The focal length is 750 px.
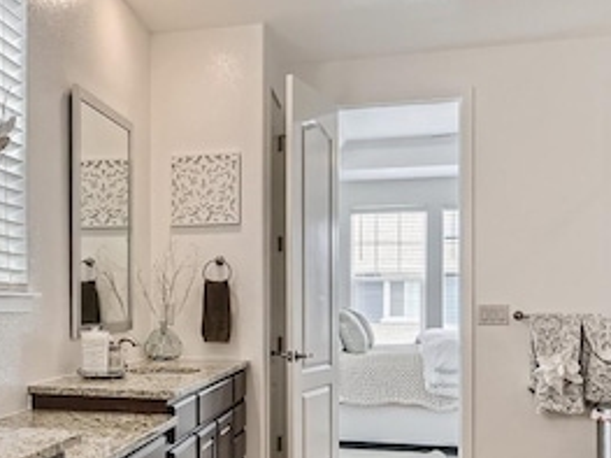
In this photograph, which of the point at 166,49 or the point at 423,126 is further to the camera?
the point at 423,126

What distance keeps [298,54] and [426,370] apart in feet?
8.62

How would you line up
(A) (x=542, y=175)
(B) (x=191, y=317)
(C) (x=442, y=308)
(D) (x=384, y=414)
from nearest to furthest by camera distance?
1. (B) (x=191, y=317)
2. (A) (x=542, y=175)
3. (D) (x=384, y=414)
4. (C) (x=442, y=308)

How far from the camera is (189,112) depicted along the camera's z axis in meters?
4.09

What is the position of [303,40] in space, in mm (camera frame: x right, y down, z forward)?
(-45, -1034, 4420)

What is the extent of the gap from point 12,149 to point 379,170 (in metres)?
6.25

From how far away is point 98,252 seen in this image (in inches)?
126

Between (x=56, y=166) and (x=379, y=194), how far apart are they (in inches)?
249

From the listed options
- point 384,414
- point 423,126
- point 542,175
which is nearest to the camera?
point 542,175

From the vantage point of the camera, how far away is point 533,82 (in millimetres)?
4681

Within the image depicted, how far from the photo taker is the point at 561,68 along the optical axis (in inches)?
184

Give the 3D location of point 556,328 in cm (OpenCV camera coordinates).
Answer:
(135, 58, 447)

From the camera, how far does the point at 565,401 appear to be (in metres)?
4.37

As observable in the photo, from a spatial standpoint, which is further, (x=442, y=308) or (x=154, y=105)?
(x=442, y=308)

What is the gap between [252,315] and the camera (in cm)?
388

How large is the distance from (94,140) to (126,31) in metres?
0.78

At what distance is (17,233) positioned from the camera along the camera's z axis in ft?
8.16

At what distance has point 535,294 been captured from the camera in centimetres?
457

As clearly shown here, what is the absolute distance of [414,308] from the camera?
8.79 metres

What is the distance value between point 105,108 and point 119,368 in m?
1.21

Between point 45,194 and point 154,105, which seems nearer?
point 45,194

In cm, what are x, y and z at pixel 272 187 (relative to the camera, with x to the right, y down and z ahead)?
(-20, -23, 437)

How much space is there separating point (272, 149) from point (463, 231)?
48.0 inches
